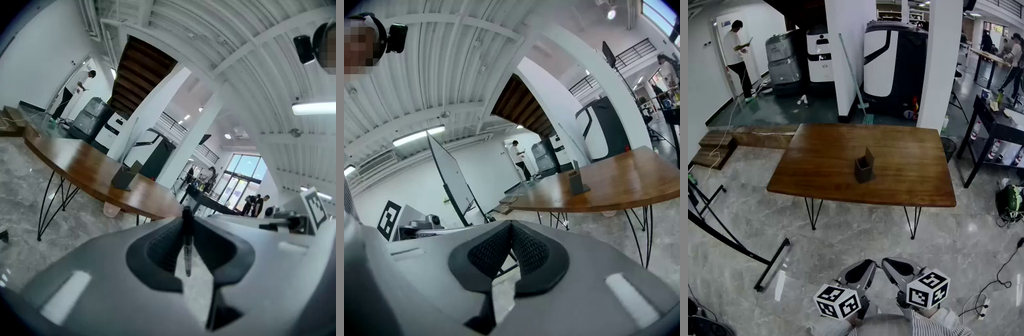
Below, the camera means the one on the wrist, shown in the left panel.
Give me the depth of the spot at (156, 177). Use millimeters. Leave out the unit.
1828

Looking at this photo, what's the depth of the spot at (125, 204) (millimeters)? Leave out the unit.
402

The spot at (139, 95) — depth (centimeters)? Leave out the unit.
231.8

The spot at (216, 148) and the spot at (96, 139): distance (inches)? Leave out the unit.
277.6

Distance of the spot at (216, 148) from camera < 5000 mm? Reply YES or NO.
NO

